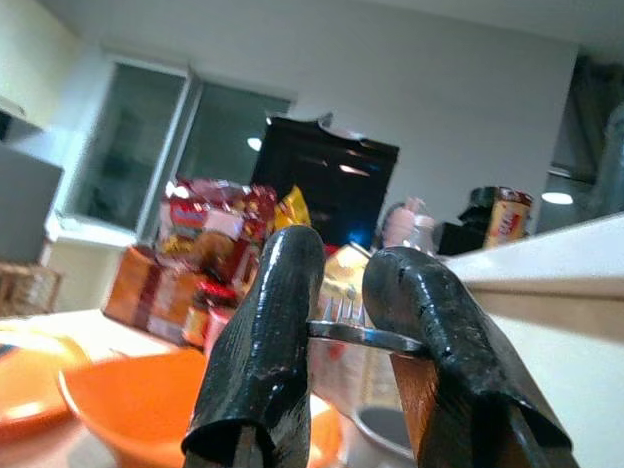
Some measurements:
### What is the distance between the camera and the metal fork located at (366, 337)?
About 6.4 centimetres.

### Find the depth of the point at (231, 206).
Roughly 65.2 centimetres.

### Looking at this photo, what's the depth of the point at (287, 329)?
Estimated at 6.1 centimetres.

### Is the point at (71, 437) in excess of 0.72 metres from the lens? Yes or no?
no

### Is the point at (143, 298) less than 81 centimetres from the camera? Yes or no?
yes

